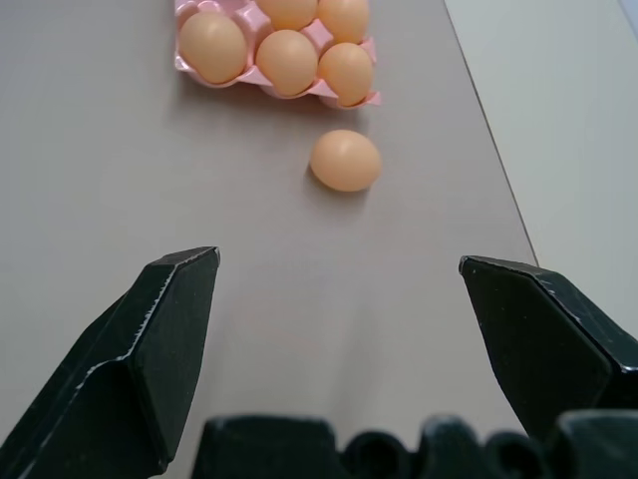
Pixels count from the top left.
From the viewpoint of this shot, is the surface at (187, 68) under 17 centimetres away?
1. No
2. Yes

1. No

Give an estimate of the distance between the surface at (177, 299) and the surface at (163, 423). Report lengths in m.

0.021 metres.

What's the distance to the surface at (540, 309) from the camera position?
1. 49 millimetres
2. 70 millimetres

2. 70 millimetres

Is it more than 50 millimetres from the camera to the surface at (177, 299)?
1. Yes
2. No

1. Yes

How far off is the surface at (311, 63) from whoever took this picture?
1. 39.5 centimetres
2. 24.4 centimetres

2. 24.4 centimetres

